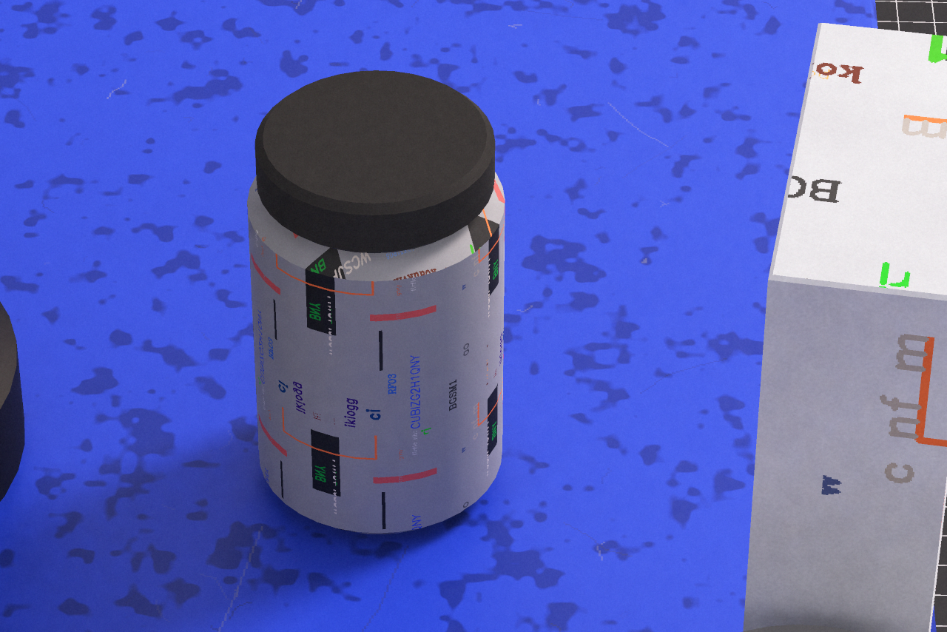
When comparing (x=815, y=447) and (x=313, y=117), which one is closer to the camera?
(x=815, y=447)

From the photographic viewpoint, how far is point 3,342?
91.3 centimetres

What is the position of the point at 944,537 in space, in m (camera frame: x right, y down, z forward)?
(0.251, 0.118, 1.886)

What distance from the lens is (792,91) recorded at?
3.473 feet

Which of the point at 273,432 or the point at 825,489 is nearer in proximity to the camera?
the point at 825,489

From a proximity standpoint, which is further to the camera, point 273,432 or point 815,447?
point 273,432

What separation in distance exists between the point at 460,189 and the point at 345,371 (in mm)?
56

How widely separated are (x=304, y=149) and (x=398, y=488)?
0.306ft

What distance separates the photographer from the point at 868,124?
728 millimetres

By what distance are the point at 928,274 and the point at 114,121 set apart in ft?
1.34

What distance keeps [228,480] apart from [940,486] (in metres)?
0.26

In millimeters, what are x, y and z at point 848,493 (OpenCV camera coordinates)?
(76, 36, 720)

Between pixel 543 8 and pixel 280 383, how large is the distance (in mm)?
248

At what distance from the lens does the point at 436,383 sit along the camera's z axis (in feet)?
2.86

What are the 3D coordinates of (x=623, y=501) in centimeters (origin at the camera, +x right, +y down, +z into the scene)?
(3.9, 4.8, 91.8)

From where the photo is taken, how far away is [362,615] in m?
0.89

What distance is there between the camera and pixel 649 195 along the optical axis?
3.342ft

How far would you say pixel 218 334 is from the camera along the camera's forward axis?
38.17 inches

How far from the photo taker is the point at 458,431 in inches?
34.92

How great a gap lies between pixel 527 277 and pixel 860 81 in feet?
0.85

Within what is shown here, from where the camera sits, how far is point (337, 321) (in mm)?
857
